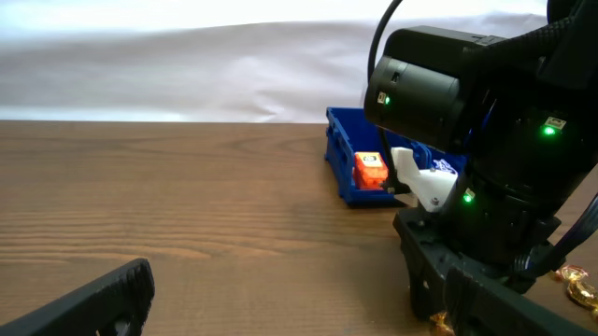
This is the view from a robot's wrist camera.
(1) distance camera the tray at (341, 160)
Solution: Around 41.4 centimeters.
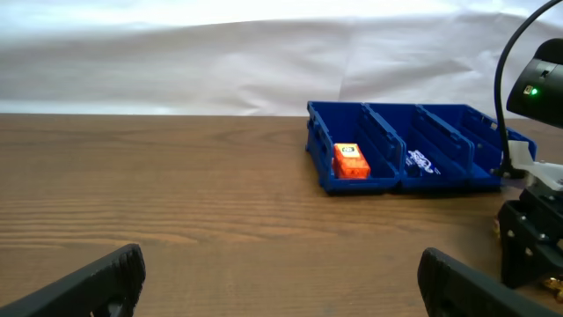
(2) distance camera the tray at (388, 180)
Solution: Around 38.5 centimeters.
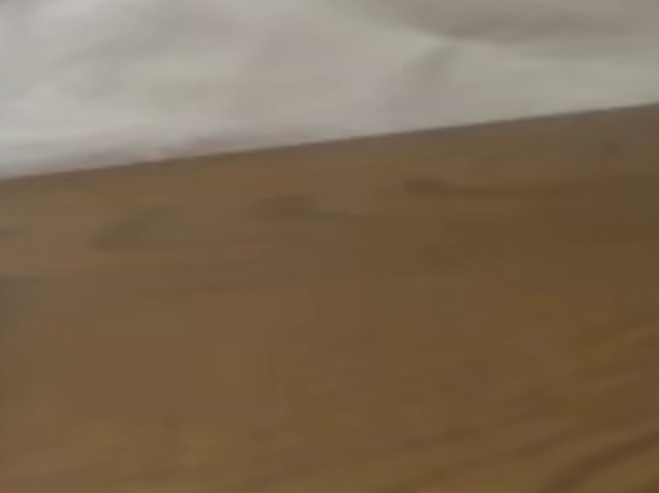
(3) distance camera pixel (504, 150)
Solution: Around 61.3 centimeters.
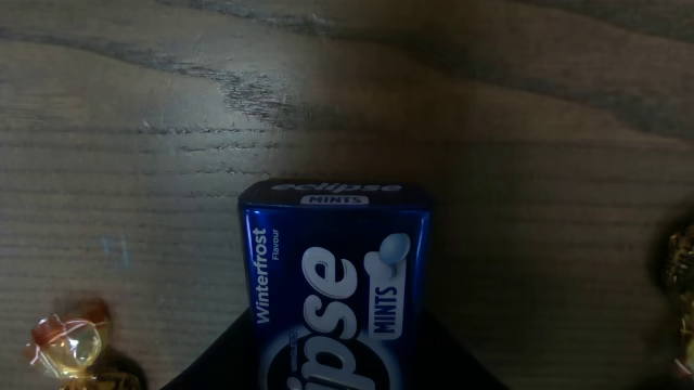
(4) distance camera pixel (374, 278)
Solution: Around 6.7 centimeters.
